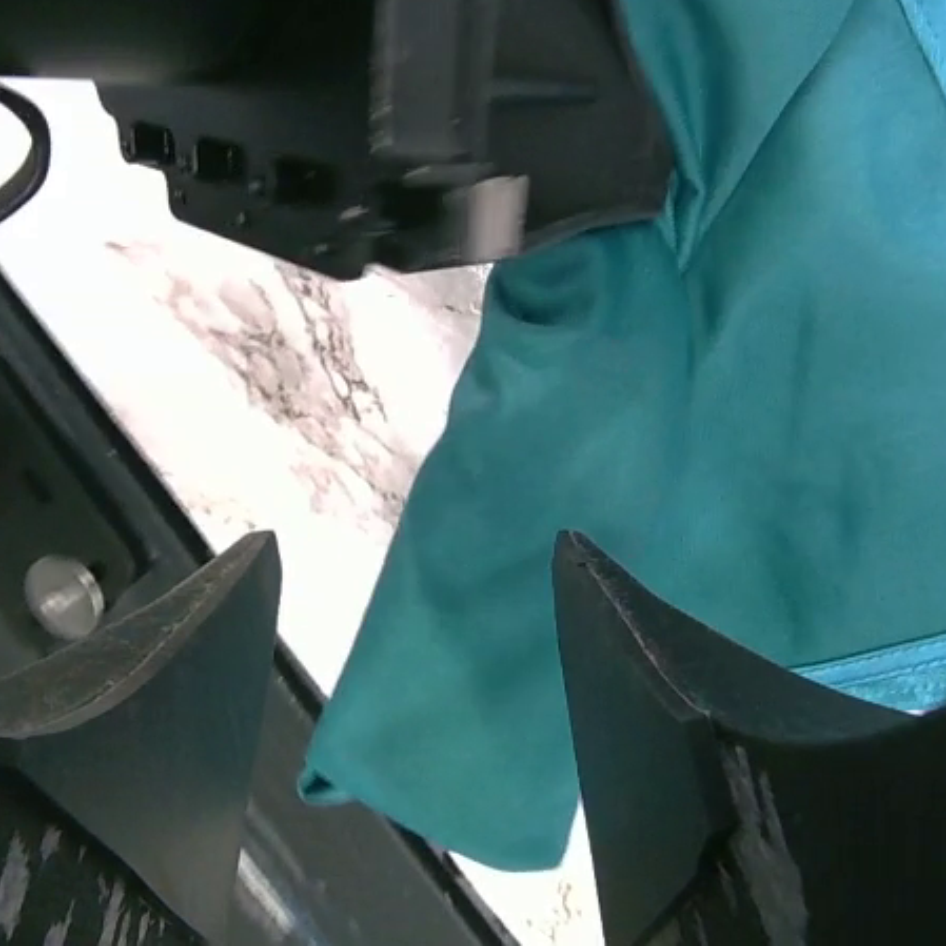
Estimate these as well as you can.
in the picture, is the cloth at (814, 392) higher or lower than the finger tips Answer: The cloth at (814, 392) is higher in the picture.
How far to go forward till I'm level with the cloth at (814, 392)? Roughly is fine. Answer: Close to 5 cm.
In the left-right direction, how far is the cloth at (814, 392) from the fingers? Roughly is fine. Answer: My estimate is 9 cm right.
